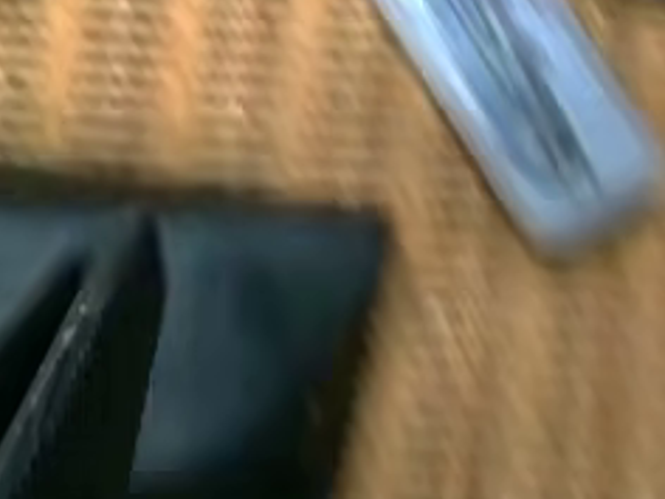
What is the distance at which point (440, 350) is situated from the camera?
8.25 inches

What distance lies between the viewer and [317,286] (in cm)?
17.4

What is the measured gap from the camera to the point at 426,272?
0.21 m

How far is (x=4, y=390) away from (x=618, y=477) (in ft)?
0.51

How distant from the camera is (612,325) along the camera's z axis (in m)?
0.21

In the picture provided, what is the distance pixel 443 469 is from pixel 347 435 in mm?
24

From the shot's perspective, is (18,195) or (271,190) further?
(271,190)

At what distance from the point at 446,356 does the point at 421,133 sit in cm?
5.3

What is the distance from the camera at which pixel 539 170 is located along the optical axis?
0.672ft

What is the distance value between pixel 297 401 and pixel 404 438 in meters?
0.04

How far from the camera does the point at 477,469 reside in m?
0.21

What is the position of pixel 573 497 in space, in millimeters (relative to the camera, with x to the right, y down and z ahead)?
(56, 57, 206)

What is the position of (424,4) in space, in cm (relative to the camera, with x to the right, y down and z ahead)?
(2.1, -5.6, 20.7)

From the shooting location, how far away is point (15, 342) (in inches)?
3.76

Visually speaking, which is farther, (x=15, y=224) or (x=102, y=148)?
(x=102, y=148)

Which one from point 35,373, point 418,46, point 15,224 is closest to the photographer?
point 35,373

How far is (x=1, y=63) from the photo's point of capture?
218 mm

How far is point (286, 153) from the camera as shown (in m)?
0.22

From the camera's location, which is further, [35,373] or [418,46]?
[418,46]

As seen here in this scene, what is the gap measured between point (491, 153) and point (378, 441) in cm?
7.0

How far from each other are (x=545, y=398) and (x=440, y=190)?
0.06 meters

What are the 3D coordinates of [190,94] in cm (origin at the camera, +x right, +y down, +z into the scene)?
(-3.3, -3.6, 21.8)

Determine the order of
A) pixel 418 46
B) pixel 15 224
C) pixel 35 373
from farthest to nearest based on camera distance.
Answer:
pixel 418 46
pixel 15 224
pixel 35 373
